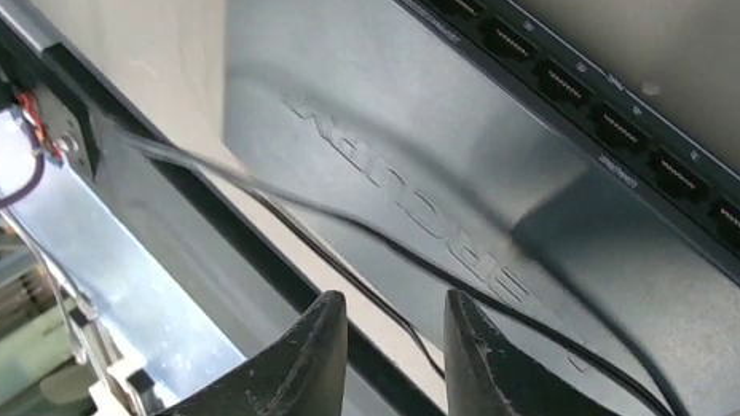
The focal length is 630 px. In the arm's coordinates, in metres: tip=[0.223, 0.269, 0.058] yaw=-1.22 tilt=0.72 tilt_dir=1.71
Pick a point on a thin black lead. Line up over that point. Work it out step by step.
Thin black lead: pixel (299, 206)
Spot straight below the gripper: (451, 253)
Error right in the picture ≈ -0.062 m
Error up in the picture ≈ -0.020 m (measured parallel to the ground, though from here the point appears above the landing spot)
Picture right, in the arm's axes = (cos(yaw), sin(yaw)) = (cos(-1.22), sin(-1.22)) = (0.344, -0.939)
Picture up, in the arm's axes = (-sin(yaw), cos(yaw)) = (0.939, 0.344)
Move = error right * picture right + error up * picture up = -0.062 * (0.344, -0.939) + (-0.020) * (0.939, 0.344) = (-0.040, 0.051) m
New position = tip + move = (0.223, 0.269) + (-0.040, 0.051) = (0.183, 0.320) m
Distance to move = sqrt((-0.040)^2 + 0.051^2) = 0.065 m
Lined up before the move (within 0.02 m)? 0.065 >= 0.02, so no
